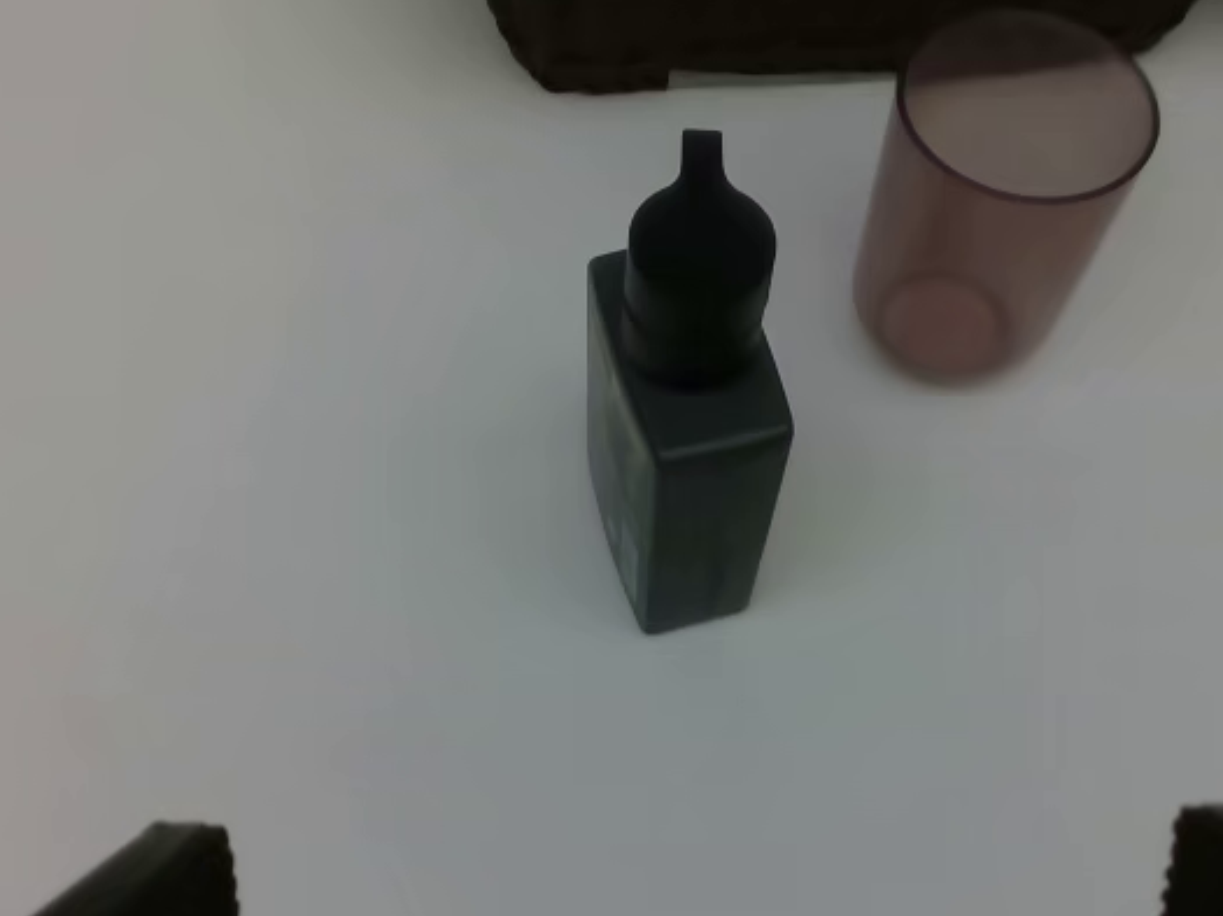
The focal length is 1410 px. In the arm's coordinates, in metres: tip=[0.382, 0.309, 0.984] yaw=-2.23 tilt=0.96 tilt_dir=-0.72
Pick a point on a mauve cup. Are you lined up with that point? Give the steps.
Mauve cup: pixel (1023, 129)
Where the gripper would land if lowered straight down: below the picture
Error right in the picture ≈ 0.110 m
Error up in the picture ≈ 0.251 m
Picture right, in the arm's axes = (cos(yaw), sin(yaw)) = (cos(-2.23), sin(-2.23)) = (-0.612, -0.790)
Picture up, in the arm's axes = (-sin(yaw), cos(yaw)) = (0.790, -0.612)
Move = error right × picture right + error up × picture up = 0.110 × (-0.612, -0.790) + 0.251 × (0.790, -0.612) = (0.131, -0.241) m
Goal = tip + move = (0.382, 0.309) + (0.131, -0.241) = (0.513, 0.068) m
Length of the move = √(0.131² + (-0.241)²) = 0.274 m
Lined up (within 0.02 m)? 0.274 ≥ 0.02, so no
